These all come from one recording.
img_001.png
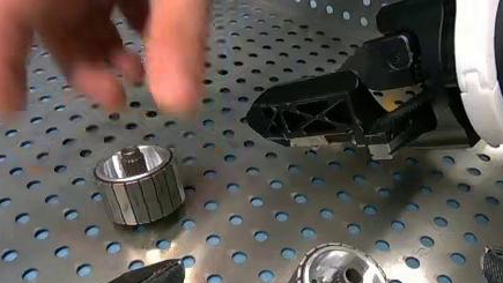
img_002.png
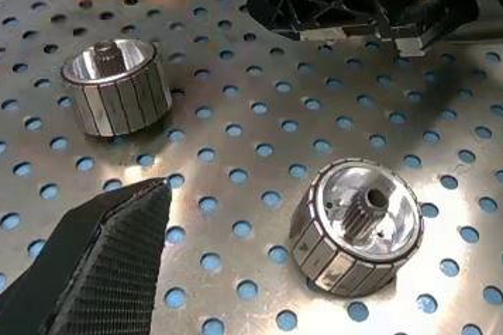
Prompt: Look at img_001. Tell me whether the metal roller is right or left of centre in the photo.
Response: left

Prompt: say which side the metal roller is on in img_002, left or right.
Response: left

